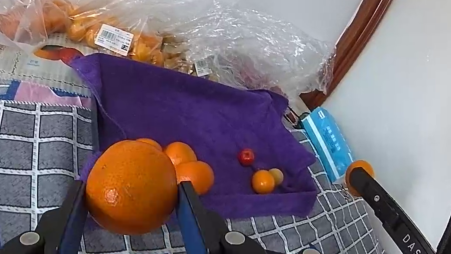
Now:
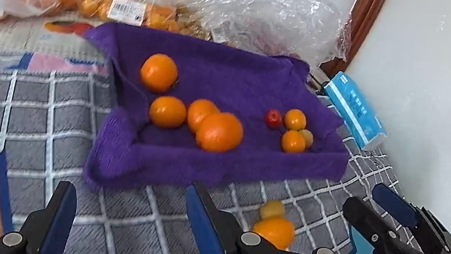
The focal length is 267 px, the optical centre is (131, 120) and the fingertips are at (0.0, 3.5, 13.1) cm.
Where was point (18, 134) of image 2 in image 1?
[6, 168]
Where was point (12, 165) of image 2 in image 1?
[0, 200]
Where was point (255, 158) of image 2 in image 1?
[225, 199]
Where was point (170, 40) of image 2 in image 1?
[153, 73]
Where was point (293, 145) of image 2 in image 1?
[263, 184]
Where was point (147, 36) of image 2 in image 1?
[131, 70]
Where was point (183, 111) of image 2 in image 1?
[160, 153]
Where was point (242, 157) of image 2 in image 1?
[212, 200]
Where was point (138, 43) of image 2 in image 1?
[121, 77]
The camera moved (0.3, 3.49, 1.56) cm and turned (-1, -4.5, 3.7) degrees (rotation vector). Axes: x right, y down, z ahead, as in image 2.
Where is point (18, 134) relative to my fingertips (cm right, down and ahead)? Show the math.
Same point in image 1: (6, 168)
Lens distortion: too large to triangulate
Depth by eye ~ 21.7 cm
Right of the camera ~ -9.8 cm
Down from the camera ~ 1.2 cm
From the fingertips = (right, down, depth) - fingertips = (-9.8, 1.2, 21.7) - (0.0, 3.5, 13.1) = (-9.8, -2.3, 8.6) cm
Between the fingers? no
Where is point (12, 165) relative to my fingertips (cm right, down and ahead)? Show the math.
Same point in image 1: (0, 200)
Lens distortion: too large to triangulate
Depth by eye ~ 19.4 cm
Right of the camera ~ -9.4 cm
Down from the camera ~ 3.6 cm
From the fingertips = (right, down, depth) - fingertips = (-9.4, 3.6, 19.4) - (0.0, 3.5, 13.1) = (-9.4, 0.1, 6.3) cm
Between the fingers? no
